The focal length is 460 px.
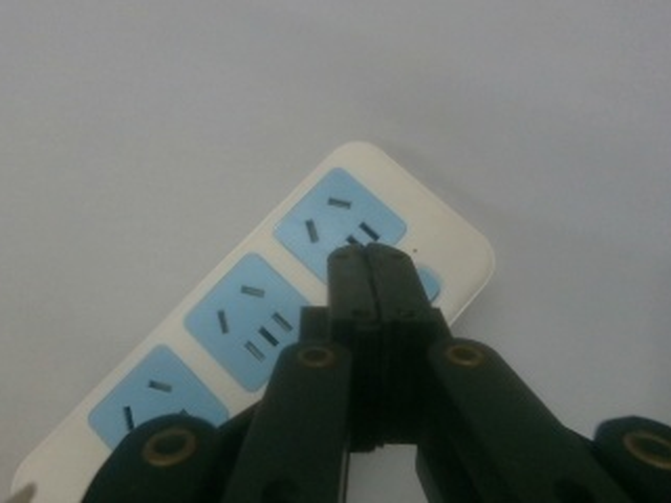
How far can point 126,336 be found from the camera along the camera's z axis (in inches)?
7.00

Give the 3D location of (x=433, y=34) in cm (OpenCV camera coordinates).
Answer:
(4.4, -9.8, 20.7)

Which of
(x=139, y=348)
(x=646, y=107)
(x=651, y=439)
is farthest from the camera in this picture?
(x=646, y=107)

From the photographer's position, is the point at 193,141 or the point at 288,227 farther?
the point at 193,141

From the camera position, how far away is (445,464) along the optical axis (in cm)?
6.6

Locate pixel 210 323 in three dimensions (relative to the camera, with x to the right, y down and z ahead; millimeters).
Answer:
(-41, 24, 149)

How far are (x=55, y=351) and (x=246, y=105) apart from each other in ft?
0.42

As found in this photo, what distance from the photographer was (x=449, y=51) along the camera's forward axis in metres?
0.20

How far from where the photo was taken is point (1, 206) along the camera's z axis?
0.19 m

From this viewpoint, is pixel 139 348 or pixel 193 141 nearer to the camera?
pixel 139 348

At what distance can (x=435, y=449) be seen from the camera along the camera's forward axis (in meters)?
0.07

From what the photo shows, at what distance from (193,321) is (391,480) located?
92mm

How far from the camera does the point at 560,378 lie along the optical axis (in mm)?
174

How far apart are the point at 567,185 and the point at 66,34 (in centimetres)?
23.5

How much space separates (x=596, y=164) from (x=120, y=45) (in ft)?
0.71

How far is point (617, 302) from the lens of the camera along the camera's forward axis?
0.590 feet

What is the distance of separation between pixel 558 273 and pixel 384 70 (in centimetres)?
11.3

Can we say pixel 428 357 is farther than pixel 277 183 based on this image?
No

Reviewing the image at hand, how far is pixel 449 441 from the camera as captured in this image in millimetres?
65

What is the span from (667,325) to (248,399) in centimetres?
16.0

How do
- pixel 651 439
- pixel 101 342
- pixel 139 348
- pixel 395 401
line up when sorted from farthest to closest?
1. pixel 101 342
2. pixel 139 348
3. pixel 395 401
4. pixel 651 439

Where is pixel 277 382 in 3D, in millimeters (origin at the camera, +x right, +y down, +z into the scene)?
(-8, 19, 66)

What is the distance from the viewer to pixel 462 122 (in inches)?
7.76
